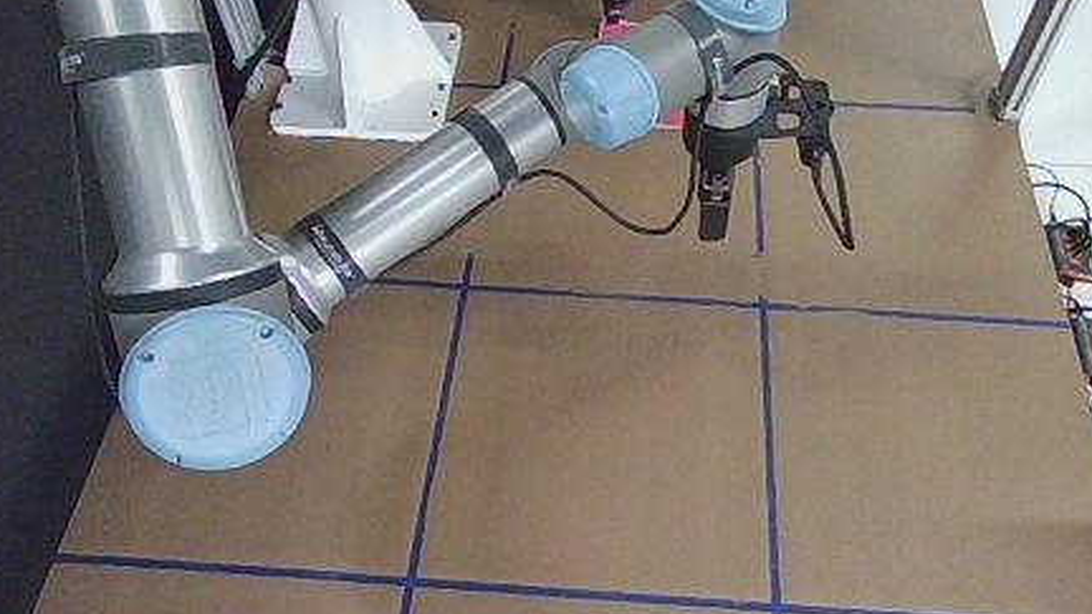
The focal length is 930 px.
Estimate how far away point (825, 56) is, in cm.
153.2
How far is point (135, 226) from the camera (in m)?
0.599
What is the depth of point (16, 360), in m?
1.079
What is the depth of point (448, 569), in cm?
103.0
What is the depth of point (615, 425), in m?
1.131
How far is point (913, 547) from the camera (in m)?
1.049
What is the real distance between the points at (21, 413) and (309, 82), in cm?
64.5
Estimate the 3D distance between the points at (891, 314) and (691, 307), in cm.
26.3
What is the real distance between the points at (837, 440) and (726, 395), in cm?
14.3
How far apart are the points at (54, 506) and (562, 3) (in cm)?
109.5
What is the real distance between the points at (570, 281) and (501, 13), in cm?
58.8
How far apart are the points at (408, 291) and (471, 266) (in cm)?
9.1
